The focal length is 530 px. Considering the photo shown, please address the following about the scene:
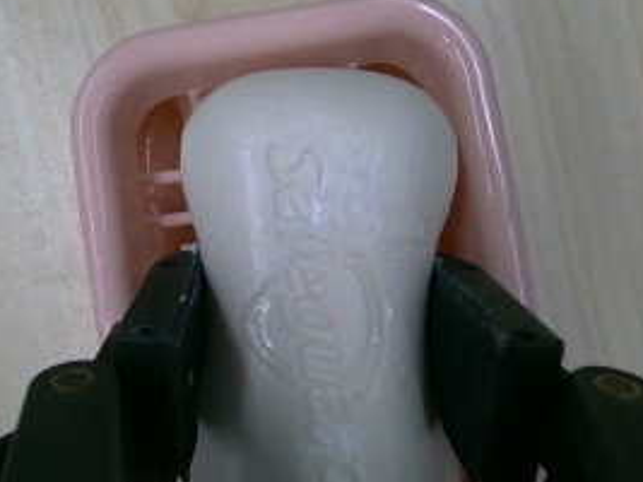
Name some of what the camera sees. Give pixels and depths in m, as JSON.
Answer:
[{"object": "white soap bar", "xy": [321, 237], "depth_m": 0.071}, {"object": "pink soap dish", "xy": [107, 107], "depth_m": 0.099}]

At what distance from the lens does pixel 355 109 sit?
73mm

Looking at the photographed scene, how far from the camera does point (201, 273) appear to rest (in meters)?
0.08

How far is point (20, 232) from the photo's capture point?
129 millimetres

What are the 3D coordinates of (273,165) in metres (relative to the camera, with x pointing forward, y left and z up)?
(0.071, 0.007, 0.010)

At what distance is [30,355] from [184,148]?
0.09m

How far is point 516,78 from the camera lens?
140 mm

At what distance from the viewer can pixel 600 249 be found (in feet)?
0.47

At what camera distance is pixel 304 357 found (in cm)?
6.9

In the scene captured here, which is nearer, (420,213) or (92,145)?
(420,213)

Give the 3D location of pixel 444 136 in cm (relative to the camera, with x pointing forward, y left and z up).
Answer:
(8.0, -1.8, 1.5)

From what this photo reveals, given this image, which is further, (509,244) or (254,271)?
(509,244)

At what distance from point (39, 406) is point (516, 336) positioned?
5.7cm

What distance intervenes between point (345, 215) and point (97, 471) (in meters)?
0.04

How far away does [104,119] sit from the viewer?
0.10m

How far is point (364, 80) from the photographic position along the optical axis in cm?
7.8

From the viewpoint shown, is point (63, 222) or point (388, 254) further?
point (63, 222)
